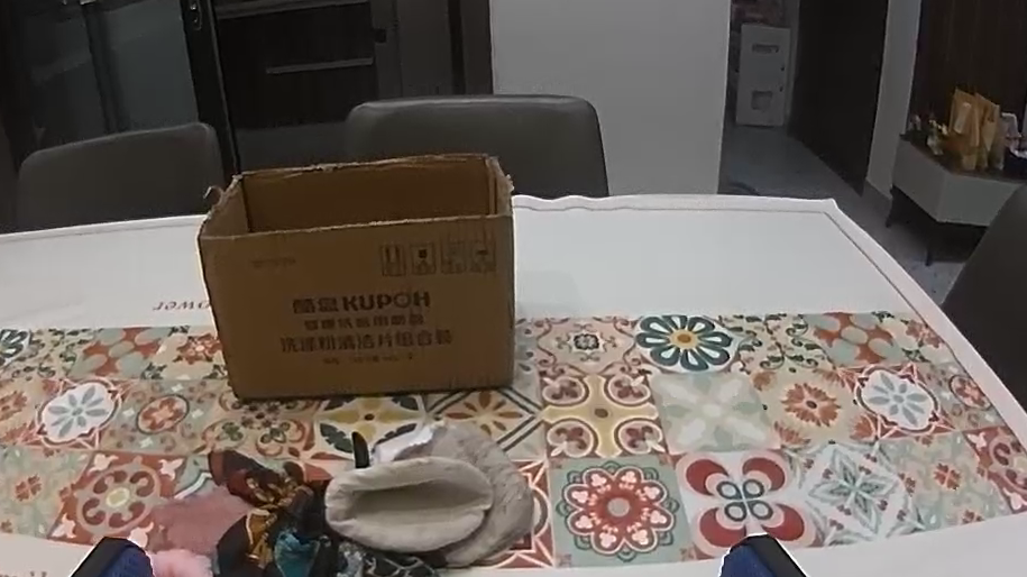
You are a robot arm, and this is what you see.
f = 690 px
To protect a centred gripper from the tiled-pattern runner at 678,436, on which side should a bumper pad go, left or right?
right
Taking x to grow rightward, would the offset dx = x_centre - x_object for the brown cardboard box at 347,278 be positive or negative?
positive
